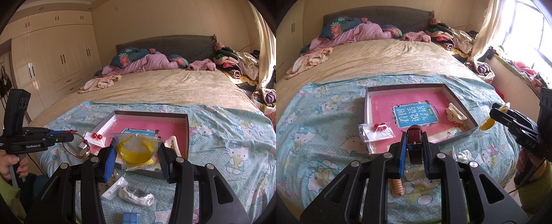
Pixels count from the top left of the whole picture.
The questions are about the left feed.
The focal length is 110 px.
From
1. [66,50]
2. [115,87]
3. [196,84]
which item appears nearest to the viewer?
[196,84]

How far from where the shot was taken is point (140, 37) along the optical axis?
1.90 metres

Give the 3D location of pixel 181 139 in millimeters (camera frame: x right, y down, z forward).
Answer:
(132, 79, 290)

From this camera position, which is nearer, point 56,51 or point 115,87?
point 115,87

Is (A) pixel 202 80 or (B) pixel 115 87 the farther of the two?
(B) pixel 115 87

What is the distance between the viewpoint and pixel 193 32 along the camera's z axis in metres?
1.38

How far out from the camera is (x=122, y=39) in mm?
2090

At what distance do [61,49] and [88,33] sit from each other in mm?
962

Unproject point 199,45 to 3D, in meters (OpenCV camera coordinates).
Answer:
(1.114, -1.211, 1.365)

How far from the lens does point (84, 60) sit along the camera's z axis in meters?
2.20

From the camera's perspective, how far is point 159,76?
3.516 feet

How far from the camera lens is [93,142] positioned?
303 mm

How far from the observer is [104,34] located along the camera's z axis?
215.0 cm

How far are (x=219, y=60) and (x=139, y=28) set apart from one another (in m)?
1.77

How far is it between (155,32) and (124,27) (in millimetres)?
774

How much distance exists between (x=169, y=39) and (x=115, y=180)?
217.9 centimetres

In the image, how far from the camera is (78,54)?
6.479 ft
